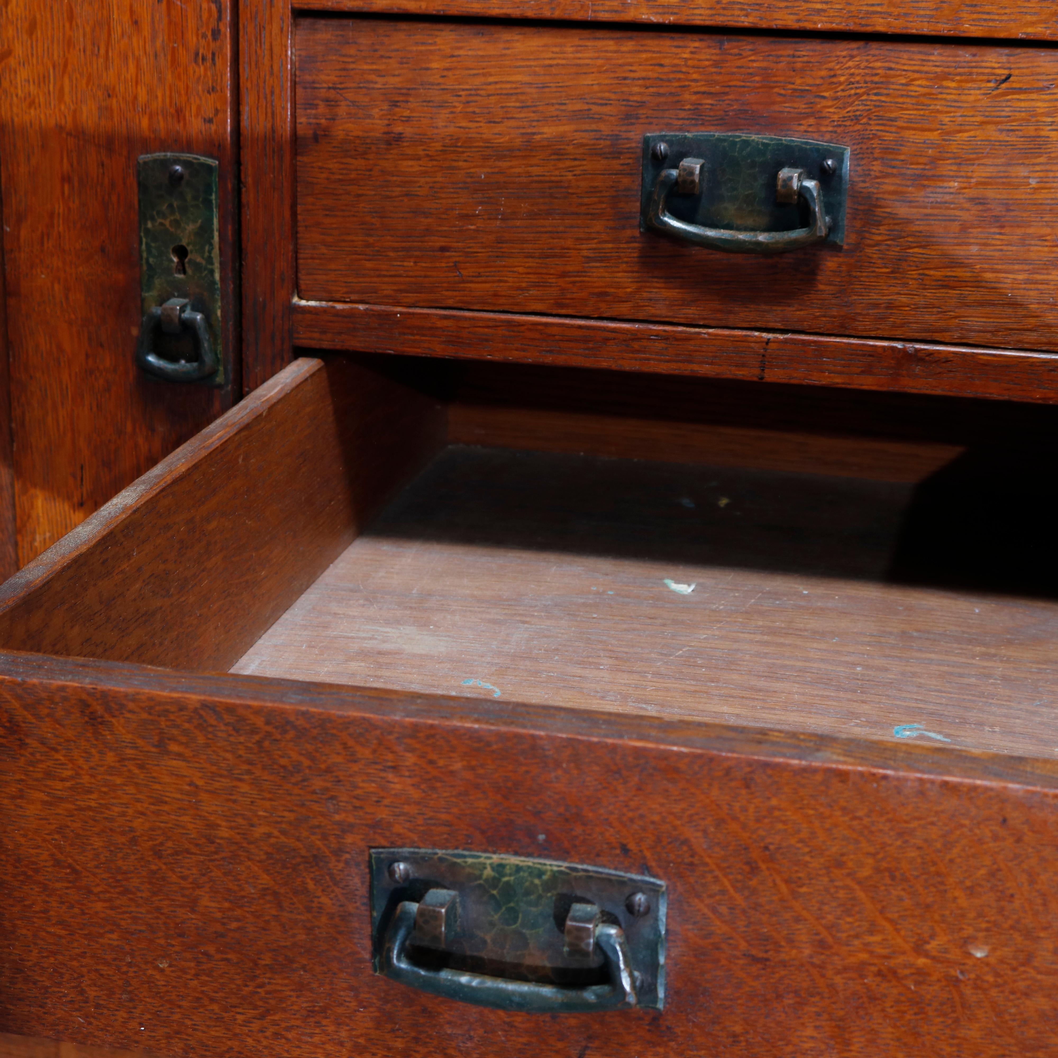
### Which of the two, the point at (702, 774) or the keyhole escutcheon plate near (181, 247), is further from the camera?
keyhole escutcheon plate near (181, 247)

### Say which is more distant from the camera: the copper bail handle near (731, 238) or the point at (71, 597).
copper bail handle near (731, 238)

### How far away does the copper drawer pull near (519, 931) sit from the point where this was shot (mm)?
665

